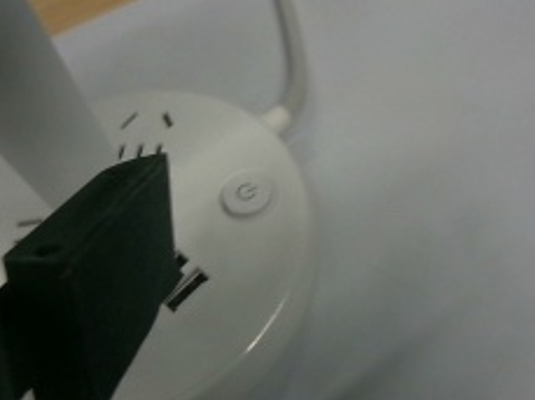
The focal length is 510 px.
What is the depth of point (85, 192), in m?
0.084
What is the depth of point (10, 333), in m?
0.067
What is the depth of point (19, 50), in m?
0.095
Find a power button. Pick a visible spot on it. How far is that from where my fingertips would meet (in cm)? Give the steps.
Where the fingertips would meet: at (366, 195), depth ~ 11.2 cm
Power button: at (246, 195), depth ~ 15.5 cm
Forward = object depth - fingertip depth = 15.5 - 11.2 = 4.3 cm
Right of the fingertips ~ -3.2 cm
Down from the fingertips ~ 0.3 cm
Distance = sqrt(forward**2 + right**2 + down**2) = sqrt(4.3**2 + (-3.2)**2 + 0.3**2) = 5.4 cm
